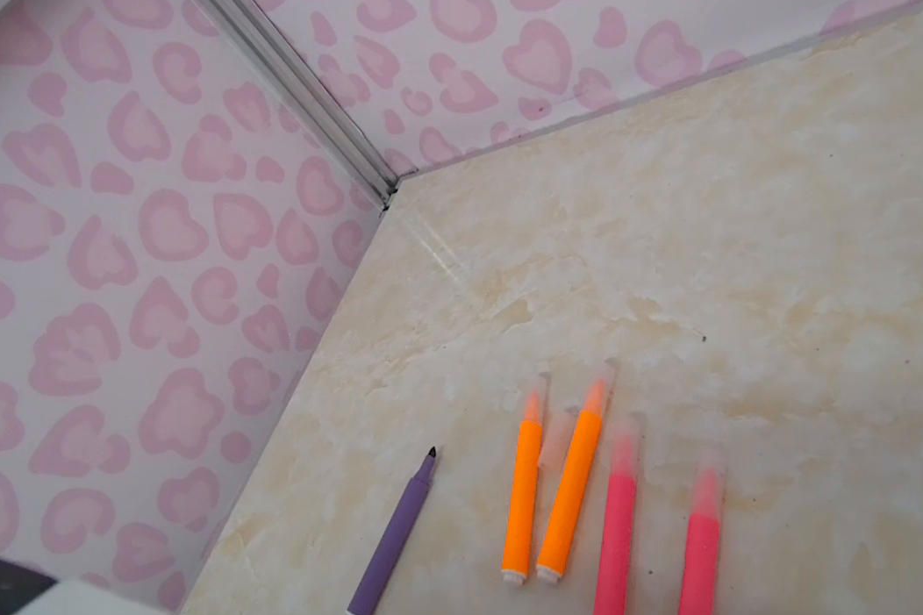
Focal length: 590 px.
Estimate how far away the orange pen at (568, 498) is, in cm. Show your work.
Physical span ~ 13.4 cm
Endpoints: (547, 581), (602, 367)
Span in the image = sqrt((602 - 547)**2 + (581 - 367)**2) = 221 px
Distance from the camera = focal length * physical span / span in the image = 590 * 13.4 / 221 = 35.8 cm
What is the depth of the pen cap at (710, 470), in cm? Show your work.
Physical span ~ 3.7 cm
Endpoints: (705, 515), (714, 445)
Span in the image = sqrt((714 - 705)**2 + (515 - 445)**2) = 71 px
Distance from the camera = focal length * physical span / span in the image = 590 * 3.7 / 71 = 30.7 cm
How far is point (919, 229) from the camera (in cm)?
32.4
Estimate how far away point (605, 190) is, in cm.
50.5
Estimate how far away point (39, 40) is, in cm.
54.4
